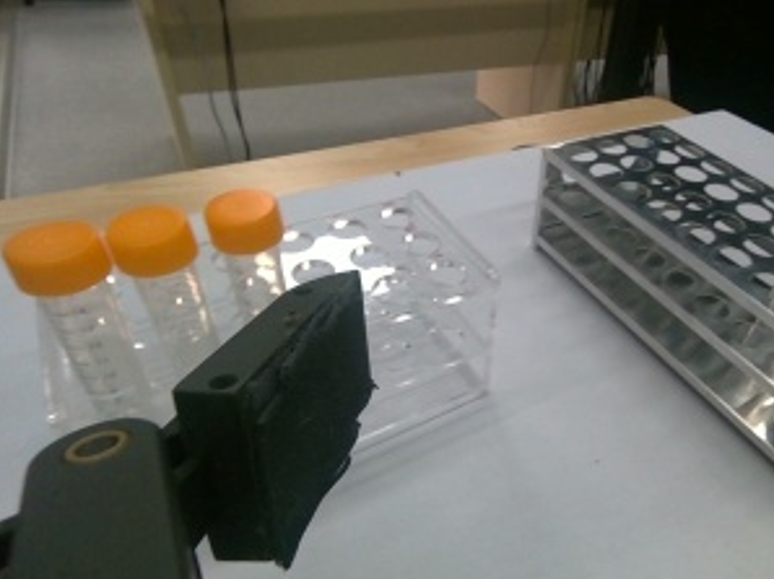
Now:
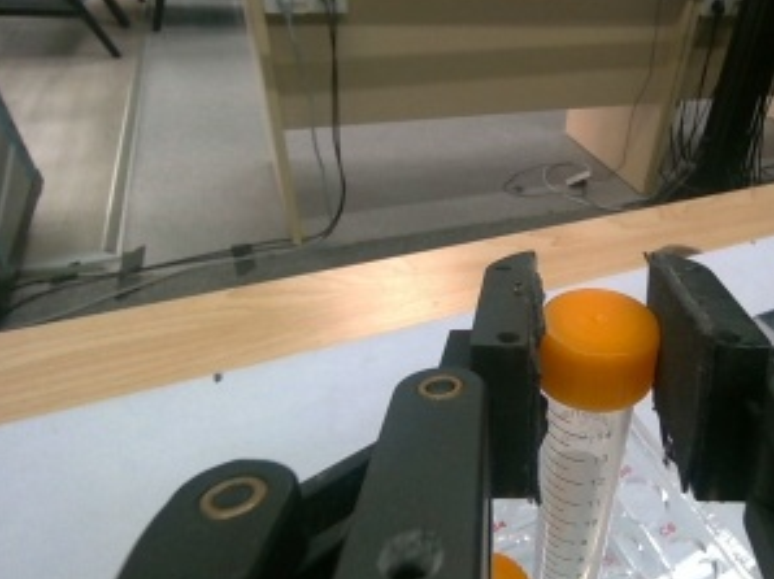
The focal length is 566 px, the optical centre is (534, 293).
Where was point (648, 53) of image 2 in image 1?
[545, 12]
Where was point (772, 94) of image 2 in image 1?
[659, 53]
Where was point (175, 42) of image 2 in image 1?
[52, 17]
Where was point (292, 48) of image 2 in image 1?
[178, 7]
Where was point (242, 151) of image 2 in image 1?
[139, 127]
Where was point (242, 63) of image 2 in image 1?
[132, 37]
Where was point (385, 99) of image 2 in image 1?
[284, 62]
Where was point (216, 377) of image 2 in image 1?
hidden
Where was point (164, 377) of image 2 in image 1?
hidden
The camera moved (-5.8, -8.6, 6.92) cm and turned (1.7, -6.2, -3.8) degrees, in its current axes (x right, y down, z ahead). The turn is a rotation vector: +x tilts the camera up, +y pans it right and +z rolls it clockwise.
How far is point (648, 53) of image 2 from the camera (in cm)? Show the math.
Same point in image 1: (545, 12)
Lens distortion: small
With the camera's turn undone = (545, 12) rotated by (-1.7, 6.2, 3.8) degrees = (624, 33)
Parallax in x = 624 - 648 = -24 px
Pixels from centre = 624 - 534 = 90 px
Depth = (focal length * move right - pixels from centre * move ahead) / parallax = (566 * (-5.8) - 90 * 6.92) / (-24) = (-3282.8 - 622.8) / (-24) = -3905.6 / (-24) = 162.7 cm
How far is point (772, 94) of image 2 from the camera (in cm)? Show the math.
Same point in image 1: (659, 53)
Lens distortion: small
With the camera's turn undone = (659, 53) rotated by (-1.7, 6.2, 3.8) degrees = (739, 76)
Parallax in x = 739 - 772 = -33 px
Pixels from centre = 739 - 534 = 205 px
Depth = (focal length * move right - pixels from centre * move ahead) / parallax = (566 * (-5.8) - 205 * 6.92) / (-33) = (-3282.8 - 1418.6) / (-33) = -4701.4 / (-33) = 142.5 cm
